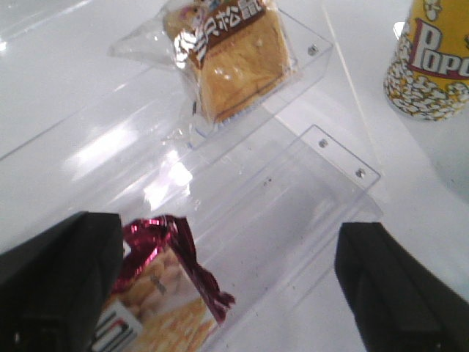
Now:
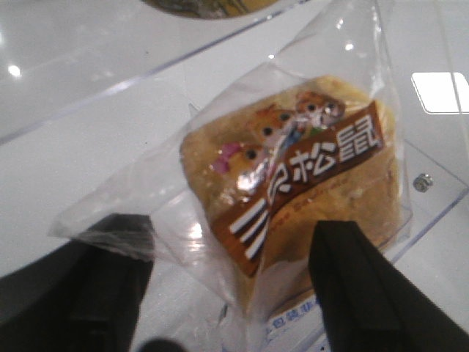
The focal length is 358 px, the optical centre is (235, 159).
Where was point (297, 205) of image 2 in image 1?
[224, 46]
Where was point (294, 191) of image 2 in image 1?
[222, 36]
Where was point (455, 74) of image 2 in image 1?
out of view
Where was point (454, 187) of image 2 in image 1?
[371, 81]
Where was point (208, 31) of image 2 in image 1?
out of view
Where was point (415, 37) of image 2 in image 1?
out of view
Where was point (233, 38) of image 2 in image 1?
out of view
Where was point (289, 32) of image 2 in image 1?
out of view
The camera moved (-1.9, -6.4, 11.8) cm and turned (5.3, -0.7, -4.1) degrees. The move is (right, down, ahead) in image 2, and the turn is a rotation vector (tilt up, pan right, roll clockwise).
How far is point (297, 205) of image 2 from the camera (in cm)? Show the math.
In image 1: (224, 46)
Lens distortion: small
Without the rotation = (224, 46) rotated by (-5.3, 0.7, 4.1) degrees = (235, 81)
Disparity in y = 81 - 205 = -124 px
Pixels from centre = 81 - 159 = -78 px
Depth = (focal length * move down - pixels from centre * move ahead) / disparity = (358 * (-6.4) - (-78) * 11.8) / (-124) = (-2291.2 - (-920.4)) / (-124) = -1370.8 / (-124) = 11.1 cm
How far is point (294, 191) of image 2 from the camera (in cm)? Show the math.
In image 1: (222, 36)
Lens distortion: small
Without the rotation = (222, 36) rotated by (-5.3, 0.7, 4.1) degrees = (234, 72)
Disparity in y = 72 - 191 = -119 px
Pixels from centre = 72 - 159 = -87 px
Depth = (focal length * move down - pixels from centre * move ahead) / disparity = (358 * (-6.4) - (-87) * 11.8) / (-119) = (-2291.2 - (-1026.6)) / (-119) = -1264.6 / (-119) = 10.6 cm
